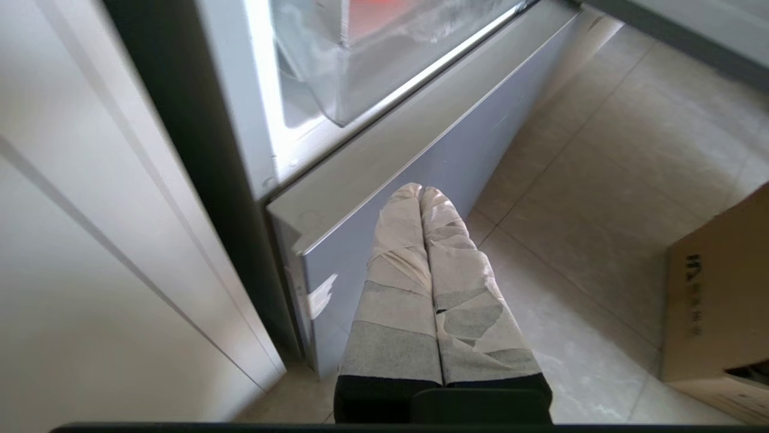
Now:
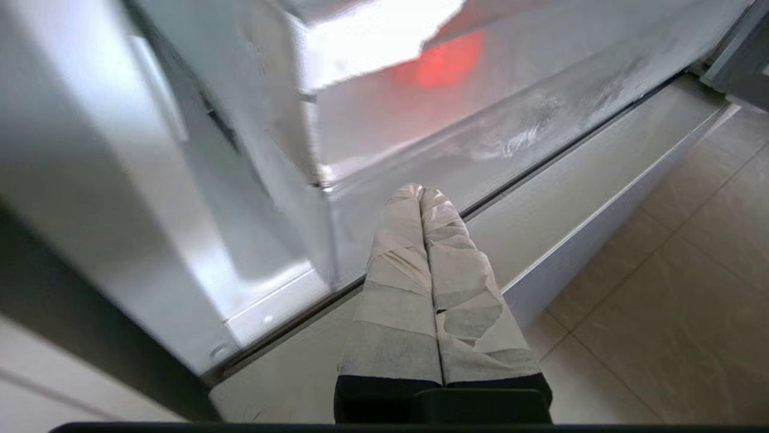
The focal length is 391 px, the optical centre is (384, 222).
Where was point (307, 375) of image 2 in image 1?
[343, 204]
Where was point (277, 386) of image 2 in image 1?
[326, 211]
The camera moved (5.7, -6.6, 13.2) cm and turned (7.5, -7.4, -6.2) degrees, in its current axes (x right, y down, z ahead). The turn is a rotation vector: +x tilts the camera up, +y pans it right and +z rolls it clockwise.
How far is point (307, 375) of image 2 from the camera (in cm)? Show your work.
In image 1: (343, 204)
Lens distortion: small
Without the rotation = (343, 204) rotated by (-7.5, 7.4, 6.2) degrees = (393, 254)
Disparity in y = 254 − 375 = -121 px
Pixels from centre = 254 − 222 = 32 px
Depth = (focal length × move down − pixels from centre × move ahead) ÷ disparity = (391 × (-6.6) − 32 × 13.2) ÷ (-121) = (-2580.6 − 422.4) ÷ (-121) = -3003 ÷ (-121) = 24.8 cm
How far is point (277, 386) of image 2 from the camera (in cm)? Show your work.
In image 1: (326, 211)
Lens distortion: small
Without the rotation = (326, 211) rotated by (-7.5, 7.4, 6.2) degrees = (376, 259)
Disparity in y = 259 − 386 = -127 px
Pixels from centre = 259 − 222 = 37 px
Depth = (focal length × move down − pixels from centre × move ahead) ÷ disparity = (391 × (-6.6) − 37 × 13.2) ÷ (-127) = (-2580.6 − 488.4) ÷ (-127) = -3069 ÷ (-127) = 24.2 cm
